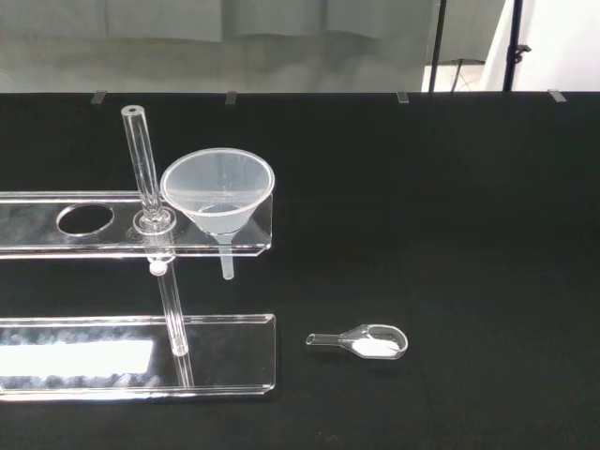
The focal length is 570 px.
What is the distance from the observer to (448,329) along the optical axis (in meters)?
0.636

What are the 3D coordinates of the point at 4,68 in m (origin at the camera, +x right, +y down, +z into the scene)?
(-0.730, -0.386, 1.414)

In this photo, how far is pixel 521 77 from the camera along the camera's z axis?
1.360 metres

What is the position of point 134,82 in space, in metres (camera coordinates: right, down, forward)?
(-0.423, -0.361, 1.450)

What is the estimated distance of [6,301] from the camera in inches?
25.81

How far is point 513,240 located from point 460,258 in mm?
84

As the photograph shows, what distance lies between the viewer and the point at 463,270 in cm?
70.8

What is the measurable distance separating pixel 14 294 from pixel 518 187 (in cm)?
68.6

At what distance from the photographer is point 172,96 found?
3.407ft

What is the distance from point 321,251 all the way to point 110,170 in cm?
35.9

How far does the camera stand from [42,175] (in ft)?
2.778

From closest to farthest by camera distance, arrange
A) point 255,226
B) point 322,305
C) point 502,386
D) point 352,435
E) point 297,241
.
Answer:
point 255,226
point 352,435
point 502,386
point 322,305
point 297,241

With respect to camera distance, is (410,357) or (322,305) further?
(322,305)

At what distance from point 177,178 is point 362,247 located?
326 millimetres

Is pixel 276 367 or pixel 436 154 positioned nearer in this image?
pixel 276 367

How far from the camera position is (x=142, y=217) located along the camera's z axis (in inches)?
19.03

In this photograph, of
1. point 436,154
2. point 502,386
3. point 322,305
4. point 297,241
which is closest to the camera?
point 502,386

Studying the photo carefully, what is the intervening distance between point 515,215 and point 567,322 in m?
0.192

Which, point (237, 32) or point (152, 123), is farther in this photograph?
point (237, 32)

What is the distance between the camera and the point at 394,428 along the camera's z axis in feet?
1.780

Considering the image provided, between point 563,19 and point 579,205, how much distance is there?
26.28 inches

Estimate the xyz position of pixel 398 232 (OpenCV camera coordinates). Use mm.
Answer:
(128, 9, 760)

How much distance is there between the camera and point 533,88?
4.366 feet
